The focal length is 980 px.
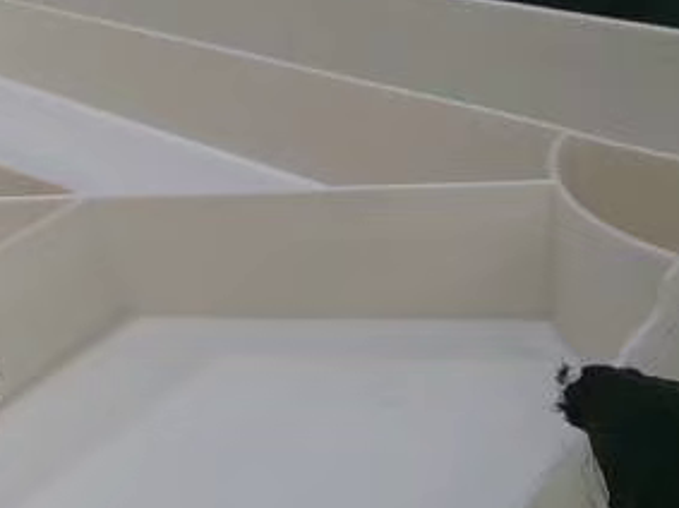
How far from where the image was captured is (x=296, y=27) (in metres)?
0.30

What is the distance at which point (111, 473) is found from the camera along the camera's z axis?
19.0 centimetres

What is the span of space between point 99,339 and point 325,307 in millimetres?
53

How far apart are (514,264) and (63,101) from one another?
0.18m

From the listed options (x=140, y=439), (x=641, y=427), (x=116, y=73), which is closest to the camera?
(x=641, y=427)

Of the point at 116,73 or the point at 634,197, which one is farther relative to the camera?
the point at 116,73

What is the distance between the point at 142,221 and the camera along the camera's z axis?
217 millimetres

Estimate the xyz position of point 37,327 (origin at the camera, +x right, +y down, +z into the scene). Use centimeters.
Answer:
(-6.7, 1.6, 21.3)

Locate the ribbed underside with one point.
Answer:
(241, 264)

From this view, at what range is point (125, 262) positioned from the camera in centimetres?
22.3

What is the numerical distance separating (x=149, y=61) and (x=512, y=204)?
0.463 feet

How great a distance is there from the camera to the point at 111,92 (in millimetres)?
311

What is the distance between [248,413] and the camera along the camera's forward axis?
0.20 m

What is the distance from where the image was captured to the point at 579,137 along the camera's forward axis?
0.21 m

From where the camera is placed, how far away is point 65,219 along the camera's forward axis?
211 millimetres

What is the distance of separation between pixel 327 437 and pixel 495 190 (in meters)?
0.06

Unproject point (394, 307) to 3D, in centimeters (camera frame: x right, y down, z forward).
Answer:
(1.2, 1.2, 21.7)

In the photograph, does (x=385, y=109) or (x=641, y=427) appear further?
(x=385, y=109)
